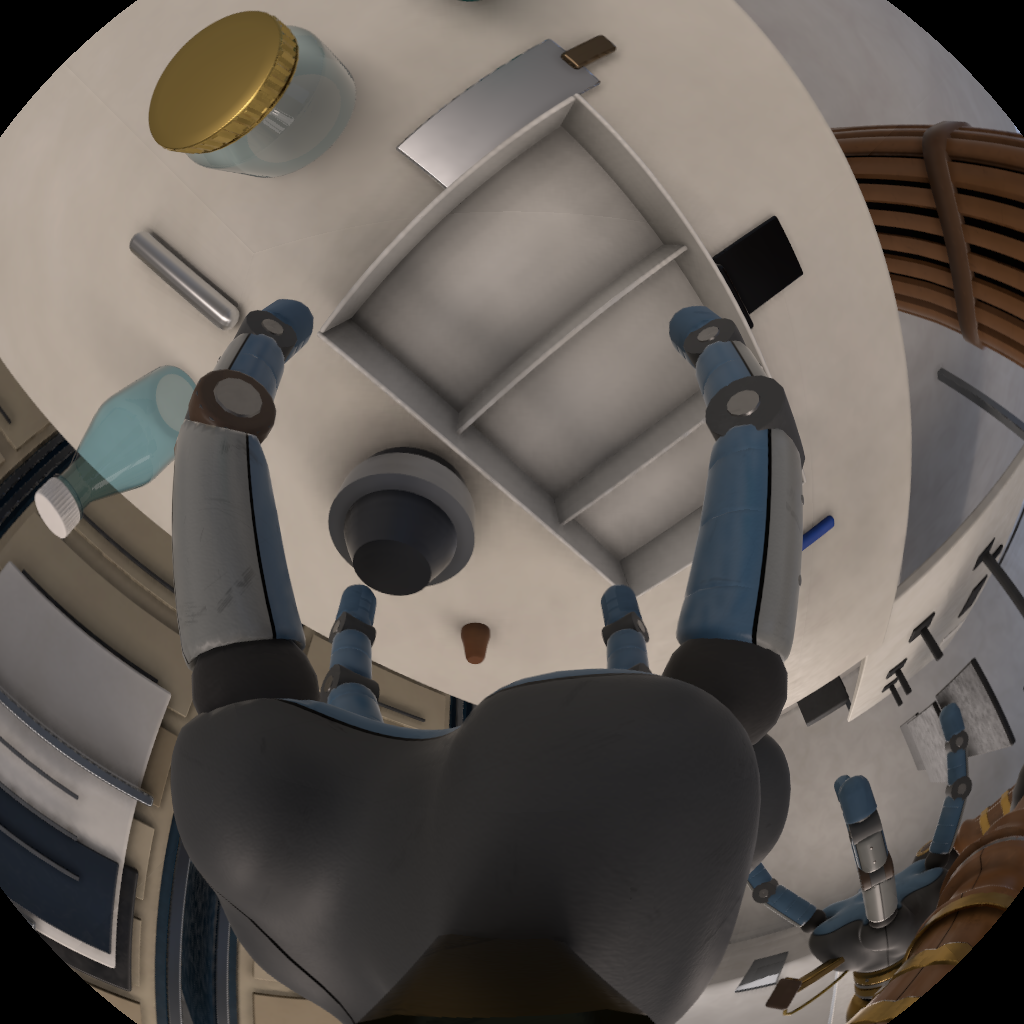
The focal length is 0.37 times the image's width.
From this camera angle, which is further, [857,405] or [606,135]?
[857,405]

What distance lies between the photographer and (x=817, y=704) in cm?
274.4

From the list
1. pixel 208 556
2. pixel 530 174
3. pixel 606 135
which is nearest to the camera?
pixel 208 556

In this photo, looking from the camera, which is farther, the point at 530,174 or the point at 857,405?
the point at 857,405

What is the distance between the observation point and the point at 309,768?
3.5 cm

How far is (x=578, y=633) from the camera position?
1.371 feet

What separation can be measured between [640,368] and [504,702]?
244 mm

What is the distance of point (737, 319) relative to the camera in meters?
0.173

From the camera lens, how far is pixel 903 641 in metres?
1.245

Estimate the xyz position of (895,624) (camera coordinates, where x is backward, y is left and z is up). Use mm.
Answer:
(-1044, -1725, -506)

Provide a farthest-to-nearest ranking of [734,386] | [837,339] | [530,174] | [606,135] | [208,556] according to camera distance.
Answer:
[837,339] → [530,174] → [606,135] → [734,386] → [208,556]

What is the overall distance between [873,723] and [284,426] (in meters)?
6.328

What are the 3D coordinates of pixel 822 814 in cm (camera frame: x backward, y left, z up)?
(-264.4, -404.4, -394.0)

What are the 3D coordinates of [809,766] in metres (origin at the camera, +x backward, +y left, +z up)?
(-3.237, -4.033, -3.450)

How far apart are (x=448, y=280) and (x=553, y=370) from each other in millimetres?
87

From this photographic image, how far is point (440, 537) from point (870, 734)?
6.179 m

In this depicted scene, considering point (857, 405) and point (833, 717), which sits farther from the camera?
point (833, 717)

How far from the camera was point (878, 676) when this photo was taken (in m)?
1.561

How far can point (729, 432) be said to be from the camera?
7.4 cm

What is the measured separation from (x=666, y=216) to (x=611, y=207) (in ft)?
0.125

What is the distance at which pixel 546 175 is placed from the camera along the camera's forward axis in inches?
6.14

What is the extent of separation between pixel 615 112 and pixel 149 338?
14.33 inches

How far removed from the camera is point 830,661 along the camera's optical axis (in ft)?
2.025
